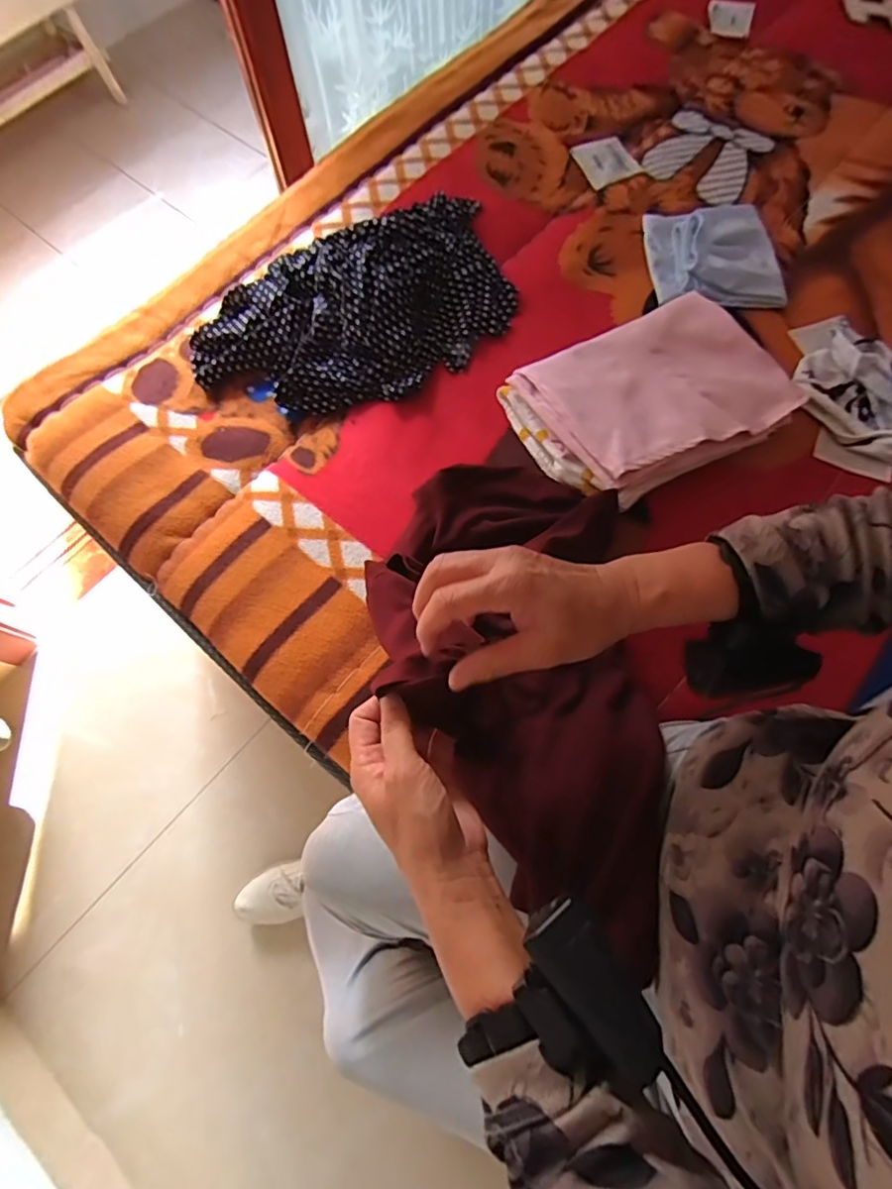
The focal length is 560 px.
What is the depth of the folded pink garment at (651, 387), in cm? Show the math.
Opposite edges: (533, 460), (760, 346)
Actual span ≈ 26.7 cm
Span in the image = √((760 - 533)² + (460 - 346)²) = 254 px
Depth = focal length · actual span / span in the image = 560 · 26.7 / 254 = 58.9 cm
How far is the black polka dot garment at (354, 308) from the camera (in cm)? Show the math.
Opposite edges: (198, 385), (493, 256)
Actual span ≈ 37.1 cm
Span in the image = √((493 - 198)² + (385 - 256)²) = 322 px
Depth = focal length · actual span / span in the image = 560 · 37.1 / 322 = 64.5 cm
